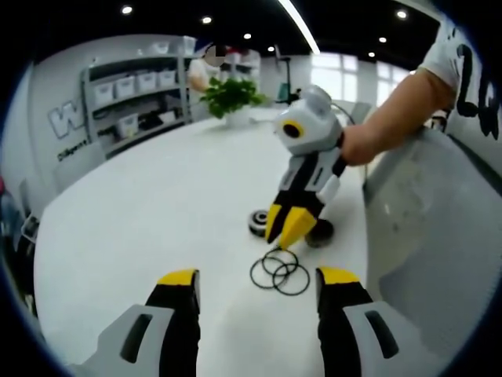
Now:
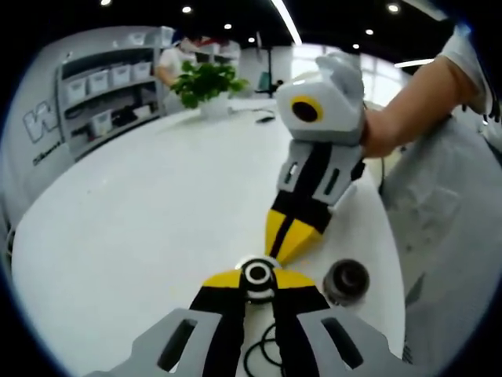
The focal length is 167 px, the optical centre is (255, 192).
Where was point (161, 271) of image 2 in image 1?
[203, 223]
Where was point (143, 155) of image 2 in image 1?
[179, 156]
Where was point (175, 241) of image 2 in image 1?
[213, 208]
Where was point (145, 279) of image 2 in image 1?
[191, 228]
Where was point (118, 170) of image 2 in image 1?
[159, 166]
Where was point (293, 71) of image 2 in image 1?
[312, 80]
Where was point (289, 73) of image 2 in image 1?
[309, 81]
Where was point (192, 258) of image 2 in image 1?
[224, 216]
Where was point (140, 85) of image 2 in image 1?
[165, 91]
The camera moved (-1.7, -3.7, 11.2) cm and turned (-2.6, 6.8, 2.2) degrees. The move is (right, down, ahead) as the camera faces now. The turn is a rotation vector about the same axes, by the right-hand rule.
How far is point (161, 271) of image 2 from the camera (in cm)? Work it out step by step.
Match in image 1: (203, 223)
Lens distortion: too large to triangulate
Depth ≈ 13.5 cm
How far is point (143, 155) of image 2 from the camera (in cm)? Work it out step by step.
Match in image 1: (179, 156)
Lens distortion: too large to triangulate
Depth ≈ 39.3 cm
